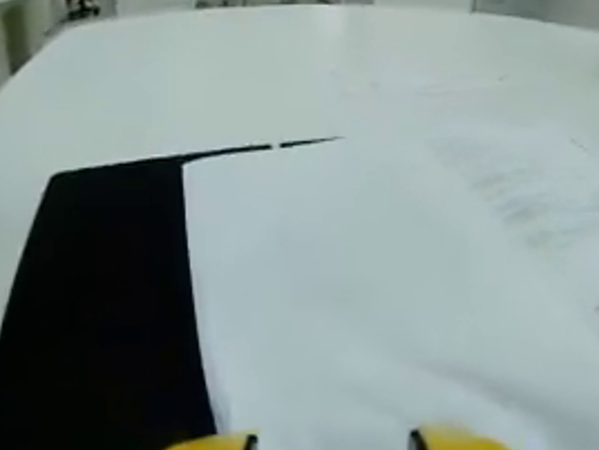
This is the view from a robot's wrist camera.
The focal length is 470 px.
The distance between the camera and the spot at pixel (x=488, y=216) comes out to 28.8 centimeters.
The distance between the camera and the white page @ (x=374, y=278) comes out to 24.7 centimeters.
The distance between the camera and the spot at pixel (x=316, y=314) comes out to 22.7 centimeters.
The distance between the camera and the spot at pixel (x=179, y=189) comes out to 32.6 centimeters.
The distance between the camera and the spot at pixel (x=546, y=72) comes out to 63.4 centimeters.
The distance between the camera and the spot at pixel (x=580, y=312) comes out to 21.4 centimeters.
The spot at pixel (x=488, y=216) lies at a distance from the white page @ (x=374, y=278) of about 9.8 centimeters.
